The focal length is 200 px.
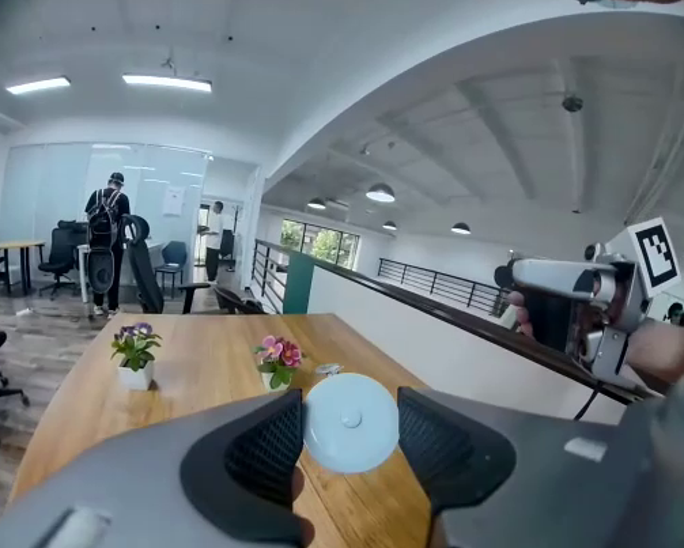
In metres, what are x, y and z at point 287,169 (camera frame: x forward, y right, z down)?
(2.818, -0.797, -1.544)

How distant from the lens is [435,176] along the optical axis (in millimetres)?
4746

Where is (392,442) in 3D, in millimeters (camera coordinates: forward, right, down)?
(78, 24, 81)

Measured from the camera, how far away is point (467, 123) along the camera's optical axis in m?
2.616

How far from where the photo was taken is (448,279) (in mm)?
6005

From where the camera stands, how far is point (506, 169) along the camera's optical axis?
3430mm

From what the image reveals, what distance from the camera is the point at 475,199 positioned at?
17.675 feet

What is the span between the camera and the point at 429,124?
9.722ft

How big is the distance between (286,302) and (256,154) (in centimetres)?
296.7

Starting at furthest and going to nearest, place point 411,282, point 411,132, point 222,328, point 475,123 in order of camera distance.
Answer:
1. point 411,282
2. point 411,132
3. point 475,123
4. point 222,328

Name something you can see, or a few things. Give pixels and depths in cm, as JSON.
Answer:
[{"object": "round white tape measure", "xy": [351, 420], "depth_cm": 8.3}]

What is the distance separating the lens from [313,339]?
2.514 ft

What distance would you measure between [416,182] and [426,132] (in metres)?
2.277

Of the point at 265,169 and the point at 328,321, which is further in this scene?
the point at 265,169

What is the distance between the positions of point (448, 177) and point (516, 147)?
197.1cm

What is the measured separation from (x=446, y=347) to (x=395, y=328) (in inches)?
8.57

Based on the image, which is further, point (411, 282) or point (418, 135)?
point (411, 282)

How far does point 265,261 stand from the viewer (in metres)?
3.131
